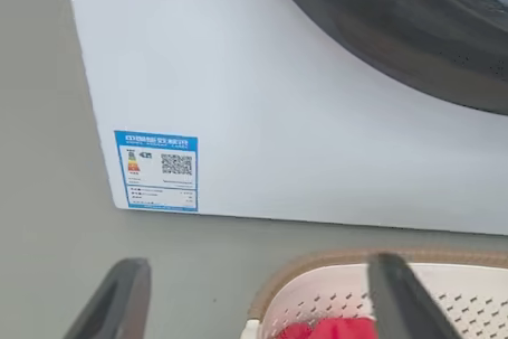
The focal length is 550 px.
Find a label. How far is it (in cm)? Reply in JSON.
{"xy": [154, 153], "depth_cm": 46.1}
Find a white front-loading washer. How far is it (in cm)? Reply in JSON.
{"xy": [457, 17], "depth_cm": 30.7}
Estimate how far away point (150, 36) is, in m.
0.360
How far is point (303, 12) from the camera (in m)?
0.336
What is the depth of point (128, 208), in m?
0.529
